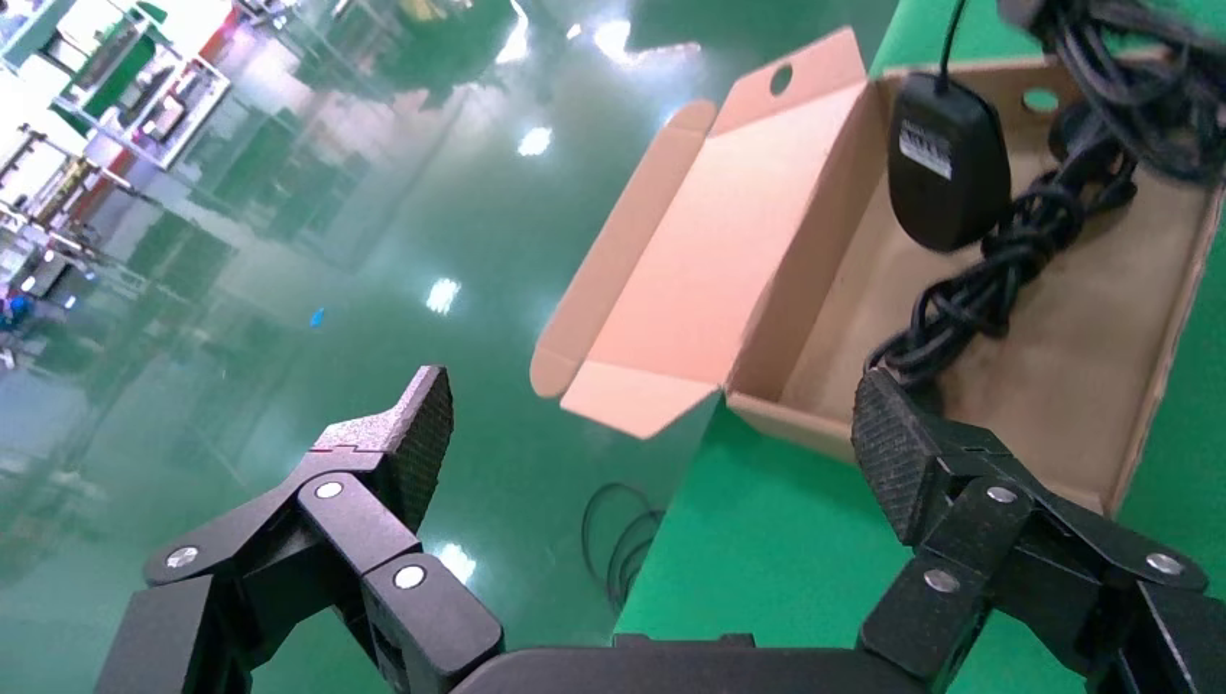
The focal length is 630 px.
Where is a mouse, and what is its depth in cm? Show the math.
Position in the image: (949, 145)
Endpoints: (889, 142), (998, 116)
Apparent size = √((998 - 889)² + (142 - 116)²) = 112 px
Real size ≈ 5.0 cm
Distance = focal length · real size / apparent size = 630 · 5.0 / 112 = 28.1 cm
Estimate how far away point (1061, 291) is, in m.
0.322
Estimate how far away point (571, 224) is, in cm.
194.2
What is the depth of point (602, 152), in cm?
202.7
